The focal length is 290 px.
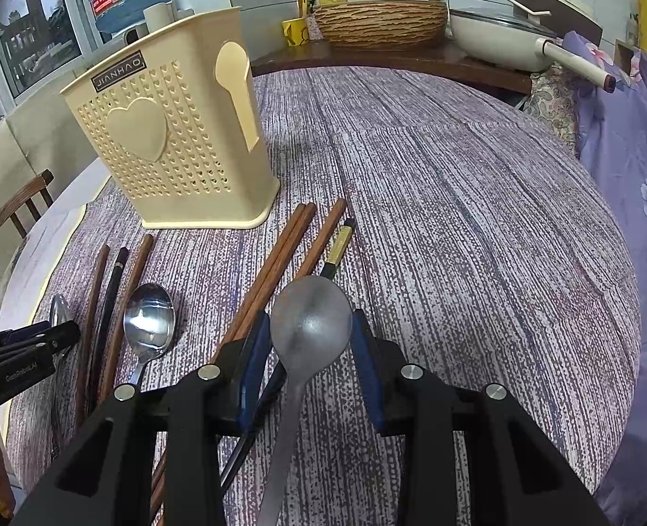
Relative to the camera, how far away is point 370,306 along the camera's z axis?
6.26 inches

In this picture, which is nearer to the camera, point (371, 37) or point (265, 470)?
point (265, 470)

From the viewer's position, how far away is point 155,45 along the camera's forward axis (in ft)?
0.328

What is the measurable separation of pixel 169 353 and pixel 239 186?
11.9cm

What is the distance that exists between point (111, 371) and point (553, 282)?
296 millimetres

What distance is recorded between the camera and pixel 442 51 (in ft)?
1.768

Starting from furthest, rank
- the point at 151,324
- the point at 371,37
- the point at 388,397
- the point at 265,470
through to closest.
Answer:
the point at 371,37 → the point at 151,324 → the point at 265,470 → the point at 388,397

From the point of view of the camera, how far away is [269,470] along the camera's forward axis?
0.107 meters

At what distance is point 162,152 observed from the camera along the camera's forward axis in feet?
0.535

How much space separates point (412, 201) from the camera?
0.683 feet

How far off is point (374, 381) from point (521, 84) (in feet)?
2.245

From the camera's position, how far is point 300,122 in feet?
1.021

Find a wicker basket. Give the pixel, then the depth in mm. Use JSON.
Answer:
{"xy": [380, 22], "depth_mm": 484}

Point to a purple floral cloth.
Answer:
(636, 186)

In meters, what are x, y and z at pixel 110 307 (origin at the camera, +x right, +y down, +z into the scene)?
(-0.163, 0.037, 0.176)

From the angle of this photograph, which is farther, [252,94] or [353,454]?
[252,94]

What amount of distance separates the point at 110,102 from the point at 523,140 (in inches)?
15.45

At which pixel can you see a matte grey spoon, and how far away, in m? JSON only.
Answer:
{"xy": [311, 316], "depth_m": 0.119}

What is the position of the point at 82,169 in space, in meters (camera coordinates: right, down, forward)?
(-0.847, -0.315, 0.712)

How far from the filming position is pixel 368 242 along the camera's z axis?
0.188 metres

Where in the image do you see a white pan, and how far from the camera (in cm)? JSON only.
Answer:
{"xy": [497, 40], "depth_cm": 37.9}

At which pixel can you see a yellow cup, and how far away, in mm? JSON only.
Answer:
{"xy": [294, 31], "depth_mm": 760}
